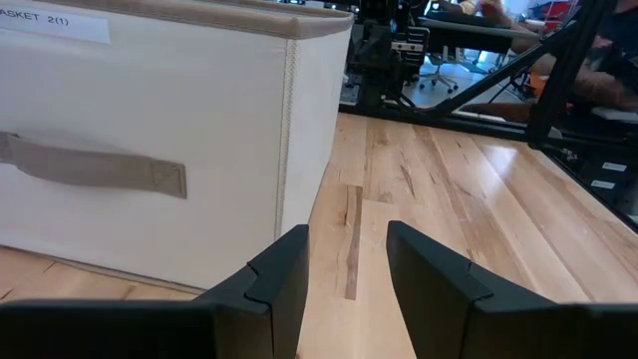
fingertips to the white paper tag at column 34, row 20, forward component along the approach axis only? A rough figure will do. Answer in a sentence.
Only counting the approach direction, the white paper tag at column 34, row 20 is forward of the fingertip plane by 10 centimeters.
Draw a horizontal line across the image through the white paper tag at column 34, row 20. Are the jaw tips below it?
Yes.
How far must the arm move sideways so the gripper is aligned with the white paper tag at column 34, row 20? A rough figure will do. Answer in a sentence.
The lateral move that lines the hand up with the white paper tag at column 34, row 20 is 17 centimeters to the left.
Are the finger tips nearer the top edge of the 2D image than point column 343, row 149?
No.
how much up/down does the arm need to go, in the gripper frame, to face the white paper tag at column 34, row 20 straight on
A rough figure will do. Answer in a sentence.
In the gripper's frame, the white paper tag at column 34, row 20 sits relative to its pointing line, up or down, at 8 centimeters up.
